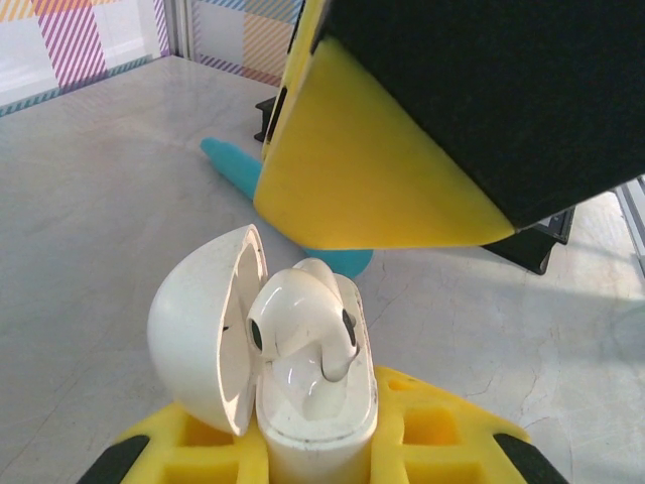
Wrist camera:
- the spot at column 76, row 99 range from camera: 50.2 cm.
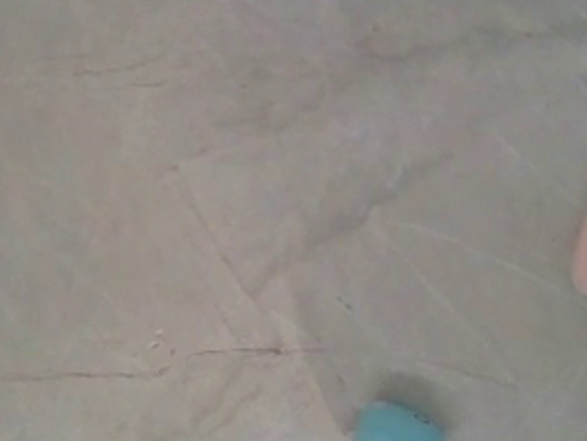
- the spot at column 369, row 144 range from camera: 22.3 cm.
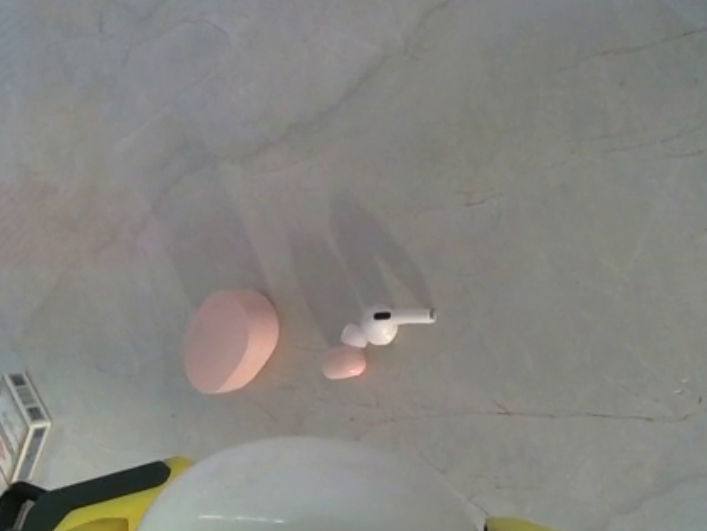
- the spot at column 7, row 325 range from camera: 54.0 cm.
